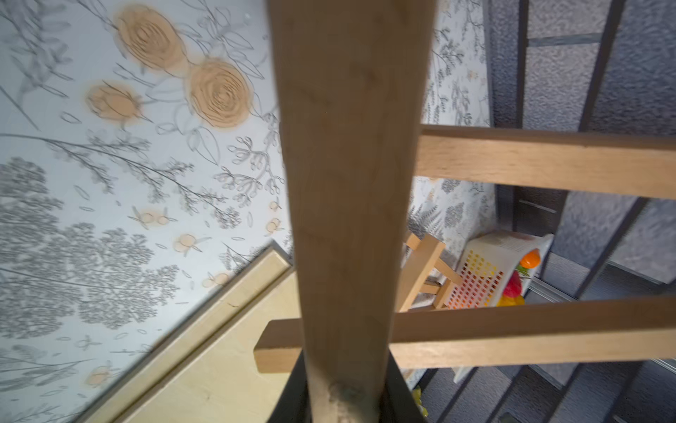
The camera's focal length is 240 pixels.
The nearer to the camera, of point 117,398 and point 533,228, is point 117,398.
Point 62,42 is at a depth of 114 mm.
From where the picture was taken, point 211,241 is about 194 mm away.
Straight-line distance, point 62,42 to point 533,228: 788 mm.
From the lens, point 102,251 is about 154 mm away.
